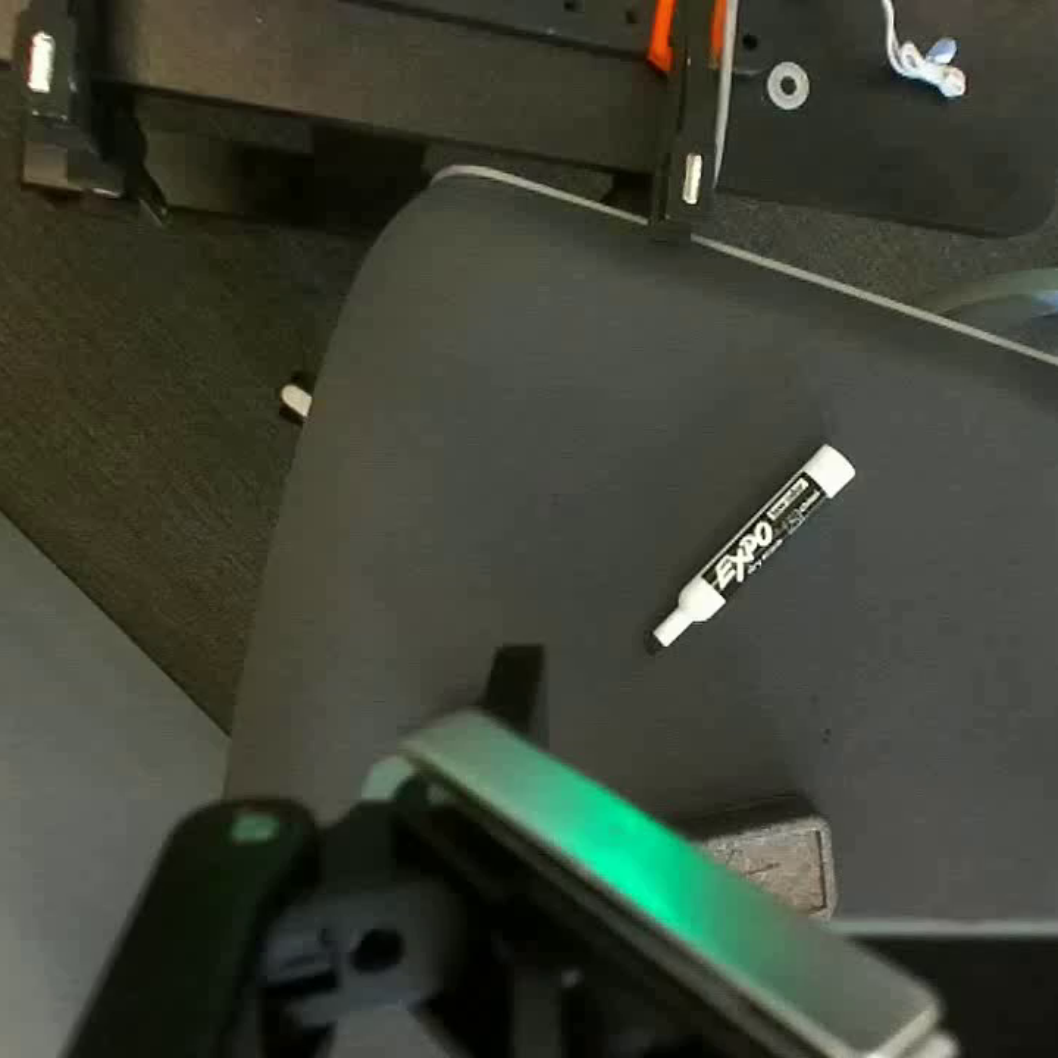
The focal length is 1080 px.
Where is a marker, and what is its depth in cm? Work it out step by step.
Location: (756, 548)
Edges: (654, 645), (843, 456)
Size in pixels = sqrt((843 - 654)**2 + (645 - 456)**2) = 267 px
Physical size ~ 11.9 cm
Depth = focal length * physical size / size in pixels = 1080 * 11.9 / 267 = 48.1 cm
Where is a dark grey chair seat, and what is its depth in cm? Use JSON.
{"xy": [986, 559], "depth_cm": 51.2}
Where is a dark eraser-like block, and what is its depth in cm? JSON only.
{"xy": [788, 866], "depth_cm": 49.0}
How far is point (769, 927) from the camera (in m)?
0.084
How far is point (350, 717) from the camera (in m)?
0.455
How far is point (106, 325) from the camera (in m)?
1.062
